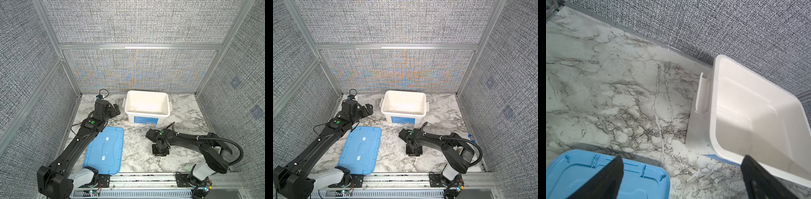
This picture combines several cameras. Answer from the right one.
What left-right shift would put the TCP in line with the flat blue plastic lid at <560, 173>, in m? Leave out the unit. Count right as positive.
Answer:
-0.235
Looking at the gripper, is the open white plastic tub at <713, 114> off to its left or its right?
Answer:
right
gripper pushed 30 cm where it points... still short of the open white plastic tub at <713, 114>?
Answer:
No.
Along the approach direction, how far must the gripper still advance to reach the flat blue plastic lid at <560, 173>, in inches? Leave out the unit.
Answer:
3.4
